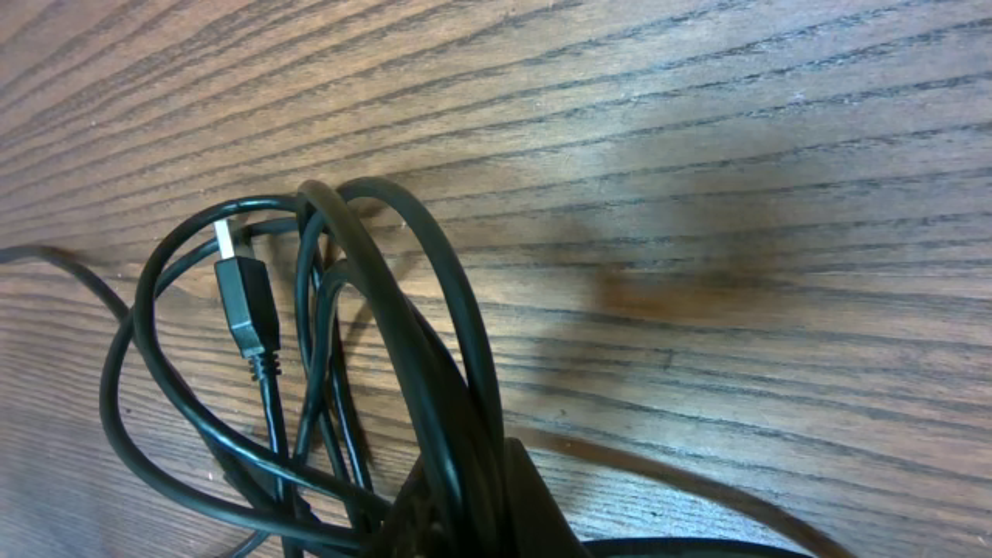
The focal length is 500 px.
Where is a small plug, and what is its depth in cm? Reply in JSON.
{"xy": [242, 276], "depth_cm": 14.5}
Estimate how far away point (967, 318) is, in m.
0.098
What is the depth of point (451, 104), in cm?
13.2
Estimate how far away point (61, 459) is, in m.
0.239
